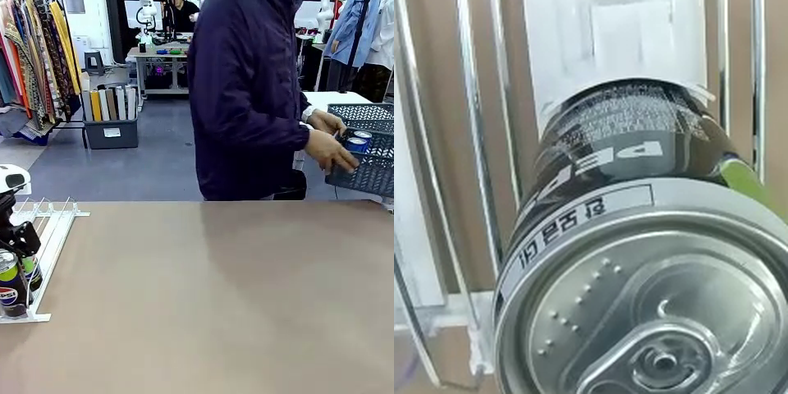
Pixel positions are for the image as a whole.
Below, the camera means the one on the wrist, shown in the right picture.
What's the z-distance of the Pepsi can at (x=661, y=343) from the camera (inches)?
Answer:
around 3.4 in
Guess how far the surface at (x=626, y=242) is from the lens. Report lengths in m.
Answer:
around 0.082 m
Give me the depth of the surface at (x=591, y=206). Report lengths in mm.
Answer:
around 85 mm
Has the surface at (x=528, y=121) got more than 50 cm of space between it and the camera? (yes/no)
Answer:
no
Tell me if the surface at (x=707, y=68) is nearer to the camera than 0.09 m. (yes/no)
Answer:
no
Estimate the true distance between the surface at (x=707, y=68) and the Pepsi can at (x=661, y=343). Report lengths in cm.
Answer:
around 15.2 cm
